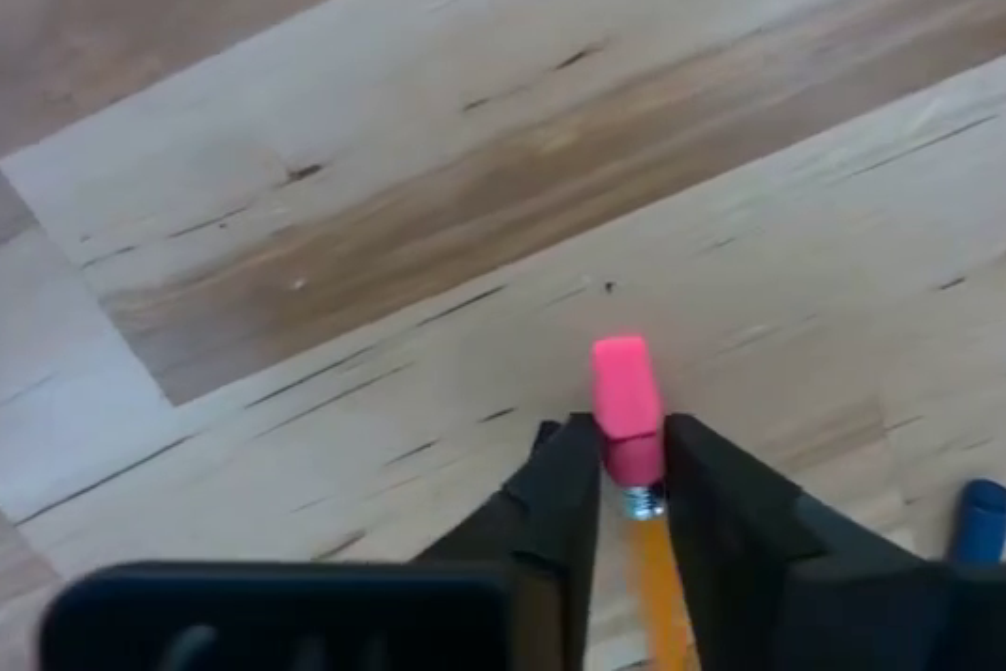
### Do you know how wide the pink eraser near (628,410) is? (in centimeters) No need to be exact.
about 1 centimeter

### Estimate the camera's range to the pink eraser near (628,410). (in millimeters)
about 97 millimeters

